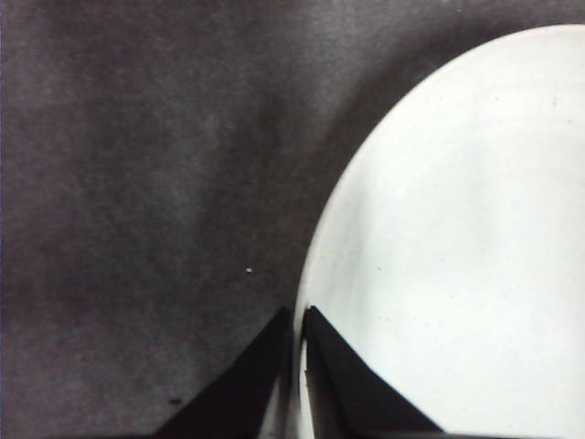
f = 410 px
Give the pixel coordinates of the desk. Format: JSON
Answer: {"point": [138, 183]}
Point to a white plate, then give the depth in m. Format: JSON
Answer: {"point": [457, 257], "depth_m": 0.148}
